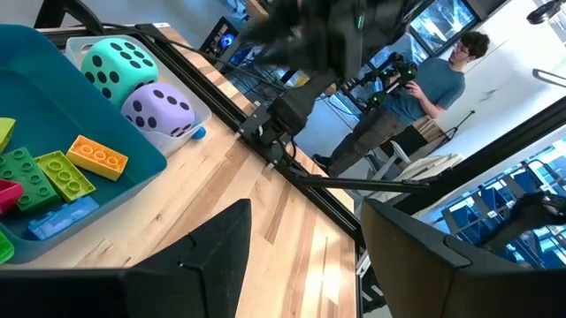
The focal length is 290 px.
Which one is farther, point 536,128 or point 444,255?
point 536,128

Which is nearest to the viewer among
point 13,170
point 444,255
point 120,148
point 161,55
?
point 444,255

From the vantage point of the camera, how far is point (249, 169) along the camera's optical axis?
0.636 metres

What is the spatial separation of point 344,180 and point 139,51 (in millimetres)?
501

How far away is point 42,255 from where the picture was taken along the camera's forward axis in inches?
11.35

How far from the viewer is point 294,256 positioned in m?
0.555

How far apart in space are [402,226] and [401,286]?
0.017 m

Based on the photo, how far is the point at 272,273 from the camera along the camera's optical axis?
0.491 meters

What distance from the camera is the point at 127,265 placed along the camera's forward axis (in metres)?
0.338

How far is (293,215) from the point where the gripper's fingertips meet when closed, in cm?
54.1

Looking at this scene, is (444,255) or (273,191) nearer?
(444,255)

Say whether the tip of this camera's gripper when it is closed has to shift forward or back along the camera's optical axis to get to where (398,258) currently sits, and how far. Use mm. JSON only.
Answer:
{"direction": "back", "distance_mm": 30}

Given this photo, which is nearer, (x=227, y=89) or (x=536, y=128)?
(x=536, y=128)

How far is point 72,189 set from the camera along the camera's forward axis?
0.327m

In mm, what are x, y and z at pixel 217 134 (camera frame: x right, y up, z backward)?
(-148, 60, -635)

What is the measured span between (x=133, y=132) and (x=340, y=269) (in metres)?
0.500

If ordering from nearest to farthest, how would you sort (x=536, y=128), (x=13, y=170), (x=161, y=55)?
1. (x=13, y=170)
2. (x=536, y=128)
3. (x=161, y=55)

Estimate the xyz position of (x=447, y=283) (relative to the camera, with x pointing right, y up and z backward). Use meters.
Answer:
(0.035, -0.026, -0.060)

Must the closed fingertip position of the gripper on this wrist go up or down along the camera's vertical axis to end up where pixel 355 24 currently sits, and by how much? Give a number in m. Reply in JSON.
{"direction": "up", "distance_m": 0.152}

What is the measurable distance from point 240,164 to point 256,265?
0.226 meters

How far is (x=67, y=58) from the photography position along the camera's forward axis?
37.5 centimetres

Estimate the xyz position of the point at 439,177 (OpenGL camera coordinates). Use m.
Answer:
(0.347, -0.036, -0.637)

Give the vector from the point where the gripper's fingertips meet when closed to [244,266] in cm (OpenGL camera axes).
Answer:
(-2.3, -1.5, 1.7)

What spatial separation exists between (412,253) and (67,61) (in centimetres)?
46.6

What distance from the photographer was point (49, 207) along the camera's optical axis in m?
0.307

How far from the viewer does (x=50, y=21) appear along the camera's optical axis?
20.23 inches

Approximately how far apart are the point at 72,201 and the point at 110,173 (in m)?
0.077
